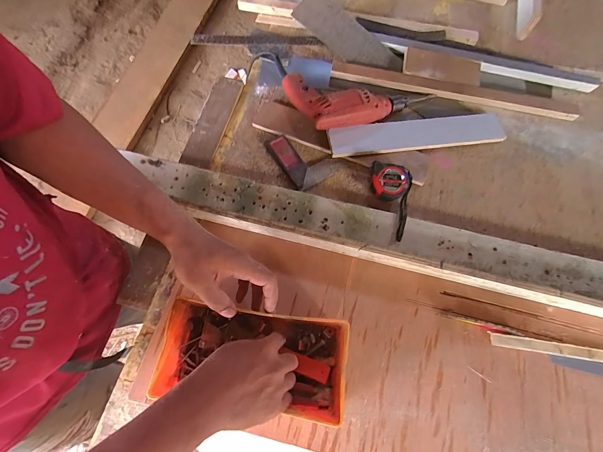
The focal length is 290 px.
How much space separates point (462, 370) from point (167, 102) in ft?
5.893

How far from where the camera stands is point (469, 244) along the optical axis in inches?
19.71

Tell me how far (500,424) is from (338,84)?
0.682 meters

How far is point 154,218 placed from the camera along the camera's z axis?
355 mm

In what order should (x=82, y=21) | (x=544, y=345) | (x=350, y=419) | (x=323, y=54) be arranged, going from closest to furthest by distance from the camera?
(x=350, y=419), (x=544, y=345), (x=323, y=54), (x=82, y=21)

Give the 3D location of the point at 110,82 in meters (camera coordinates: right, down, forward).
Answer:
(-1.094, -0.822, 1.666)

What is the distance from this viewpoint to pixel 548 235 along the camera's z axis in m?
0.530

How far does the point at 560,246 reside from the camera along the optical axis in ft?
1.730

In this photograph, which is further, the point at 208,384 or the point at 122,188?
the point at 122,188

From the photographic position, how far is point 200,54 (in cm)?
183.7

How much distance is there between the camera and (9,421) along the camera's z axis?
414 millimetres

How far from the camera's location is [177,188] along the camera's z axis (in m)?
0.534

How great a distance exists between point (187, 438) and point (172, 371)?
0.153 metres

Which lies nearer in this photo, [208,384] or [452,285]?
[208,384]

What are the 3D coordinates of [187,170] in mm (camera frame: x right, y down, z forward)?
(-211, -103, 537)

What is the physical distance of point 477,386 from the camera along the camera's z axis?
43.4 cm

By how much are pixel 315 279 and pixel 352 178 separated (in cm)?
21.1

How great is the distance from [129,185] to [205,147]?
251 millimetres

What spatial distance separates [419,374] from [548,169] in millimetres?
478

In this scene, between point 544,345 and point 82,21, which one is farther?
point 82,21

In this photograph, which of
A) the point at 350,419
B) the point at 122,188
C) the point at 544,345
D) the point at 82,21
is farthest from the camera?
the point at 82,21

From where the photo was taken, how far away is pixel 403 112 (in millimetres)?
614

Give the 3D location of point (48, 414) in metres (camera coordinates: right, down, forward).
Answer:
(-0.413, 0.309, 0.475)
